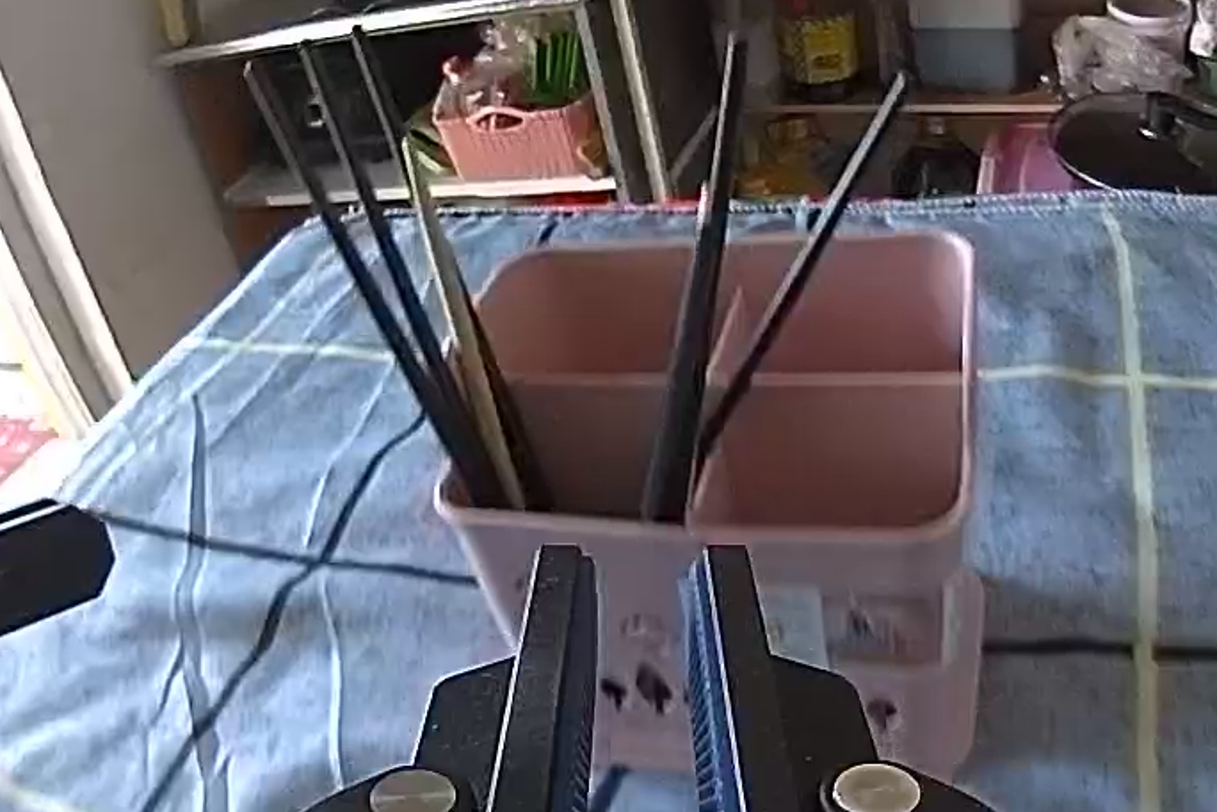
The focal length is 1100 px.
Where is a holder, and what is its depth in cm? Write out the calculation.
Pixel: (890, 431)
Endpoints: (440, 514), (974, 501)
Size in the image = √((974 − 440)² + (514 − 501)²) = 534 px
Physical size ≈ 14.9 cm
Distance = focal length × physical size / size in the image = 1100 × 14.9 / 534 = 30.7 cm
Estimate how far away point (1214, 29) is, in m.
1.32
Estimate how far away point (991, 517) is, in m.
0.39
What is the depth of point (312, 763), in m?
0.35
